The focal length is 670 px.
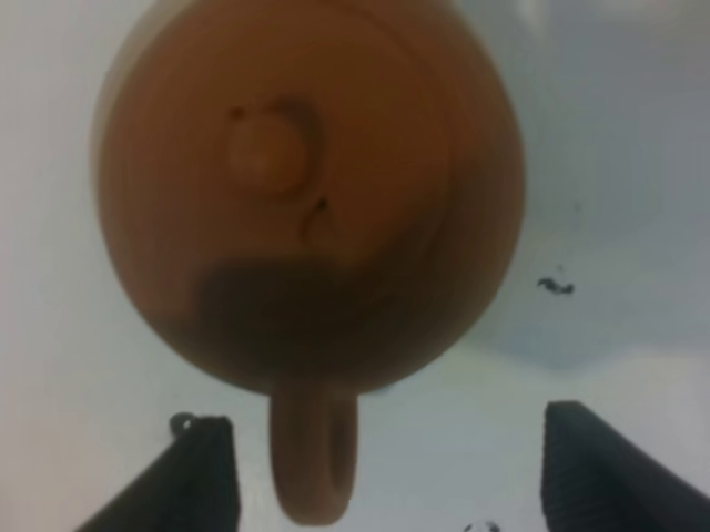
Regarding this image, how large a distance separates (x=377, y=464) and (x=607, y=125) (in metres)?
0.109

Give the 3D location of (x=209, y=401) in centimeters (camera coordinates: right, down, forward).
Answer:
(-4.1, 3.7, 18.6)

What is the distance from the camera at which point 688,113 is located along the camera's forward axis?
0.176 m

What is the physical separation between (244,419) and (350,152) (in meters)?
0.096

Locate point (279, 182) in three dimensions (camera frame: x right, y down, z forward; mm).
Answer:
(-13, -14, 113)

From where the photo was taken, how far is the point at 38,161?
0.182 meters

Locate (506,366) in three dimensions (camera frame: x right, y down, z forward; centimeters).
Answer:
(4.0, 2.7, 18.2)

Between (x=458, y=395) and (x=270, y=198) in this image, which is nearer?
(x=270, y=198)

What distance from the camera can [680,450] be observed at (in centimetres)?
18.2

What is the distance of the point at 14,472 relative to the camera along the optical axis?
0.189m

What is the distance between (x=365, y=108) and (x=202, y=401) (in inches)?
4.04

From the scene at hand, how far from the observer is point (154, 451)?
0.187 m

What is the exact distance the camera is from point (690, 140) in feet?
0.577

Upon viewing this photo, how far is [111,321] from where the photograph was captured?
7.26 inches

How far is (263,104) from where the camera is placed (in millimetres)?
115

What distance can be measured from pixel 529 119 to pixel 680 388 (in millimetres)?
82

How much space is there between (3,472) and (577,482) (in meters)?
0.158

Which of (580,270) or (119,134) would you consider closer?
(119,134)

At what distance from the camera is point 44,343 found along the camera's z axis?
185mm

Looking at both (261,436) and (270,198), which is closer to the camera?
(270,198)
